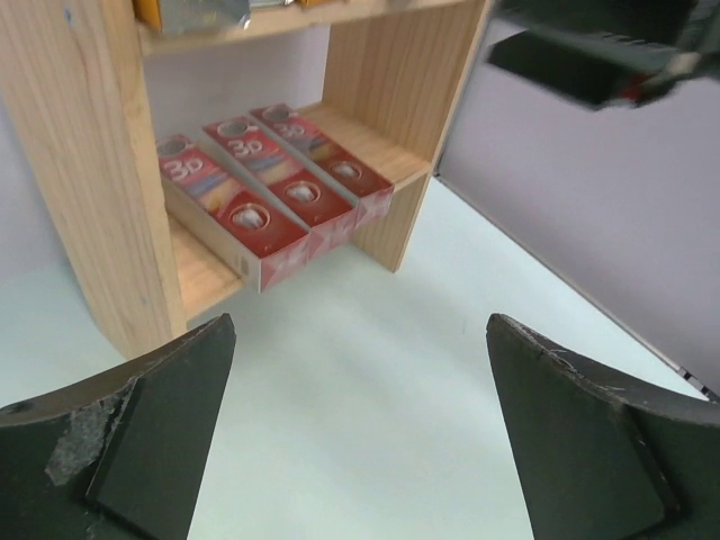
**What's the as-the-crow-flies distance from the point at [241, 181] to the point at [60, 441]? In inches, please. Roughly is fine.**
approx. 15 inches

**What's the as-the-crow-flies distance from the point at [366, 48] to the point at [308, 306]? In inches, please. Roughly is fine.**
approx. 14 inches

**What's the as-the-crow-flies distance from the point at [515, 72] to the point at [466, 99]? In inches, please. Roughly is fine.**
approx. 27 inches

